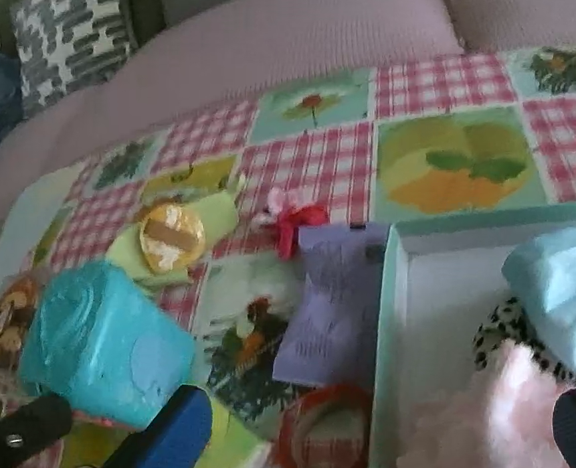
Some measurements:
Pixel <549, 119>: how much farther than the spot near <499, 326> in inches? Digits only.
4.2

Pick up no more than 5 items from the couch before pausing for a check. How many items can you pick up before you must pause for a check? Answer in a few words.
At most 5 items

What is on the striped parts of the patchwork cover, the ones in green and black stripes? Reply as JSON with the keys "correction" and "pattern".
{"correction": "The patchwork cover has no green and black striped parts; it has red and white checked parts.", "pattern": "checked"}

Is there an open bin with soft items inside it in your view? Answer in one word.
Yes

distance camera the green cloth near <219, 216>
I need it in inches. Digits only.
12.3

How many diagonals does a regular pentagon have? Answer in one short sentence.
A regular pentagon has five diagonals.

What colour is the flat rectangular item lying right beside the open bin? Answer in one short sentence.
The flat rectangular item is purple.

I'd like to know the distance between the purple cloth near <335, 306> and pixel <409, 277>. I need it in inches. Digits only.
1.8

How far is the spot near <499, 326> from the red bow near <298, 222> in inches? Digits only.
5.7

